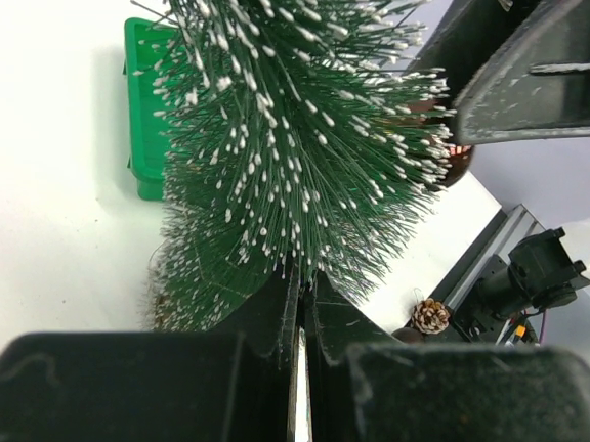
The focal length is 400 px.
the surface at [525, 8]-the surface at [582, 284] closer to camera = surface at [525, 8]
far object the surface at [566, 183] vs the surface at [136, 414] = surface at [566, 183]
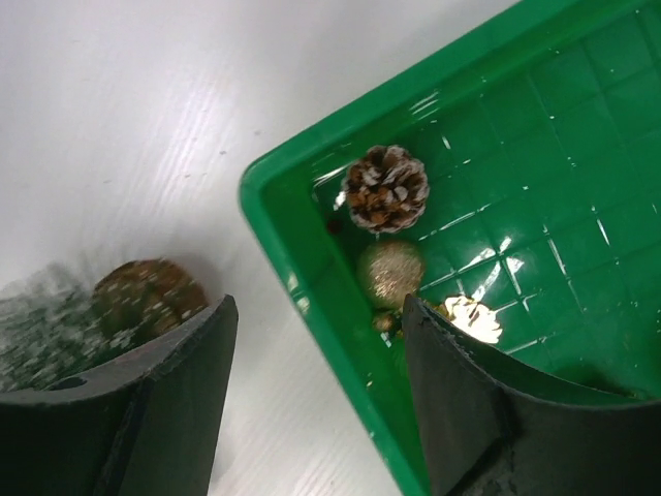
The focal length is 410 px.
the surface at [395, 97]-the surface at [508, 295] closer to camera = surface at [395, 97]
far object the surface at [206, 223] vs the surface at [574, 286] = surface at [206, 223]
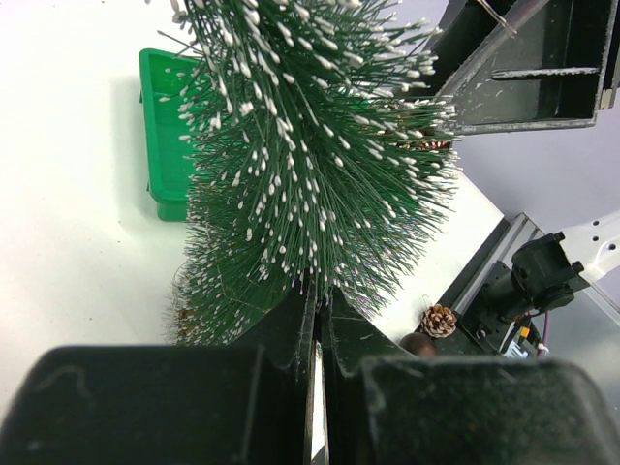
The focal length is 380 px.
the surface at [160, 316]-the surface at [358, 81] closer to camera = surface at [358, 81]
far object the surface at [251, 40] vs the surface at [77, 246] = surface at [77, 246]
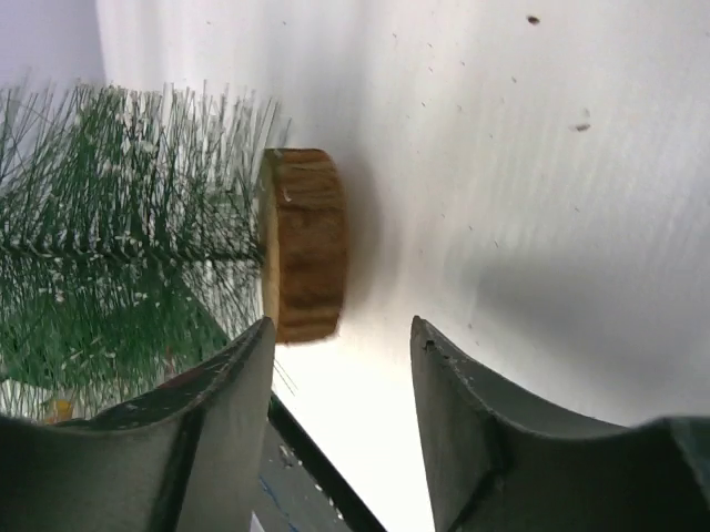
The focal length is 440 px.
the surface at [276, 99]-the surface at [382, 224] closer to camera = surface at [382, 224]
far object the surface at [609, 259] vs the surface at [50, 341] = surface at [50, 341]
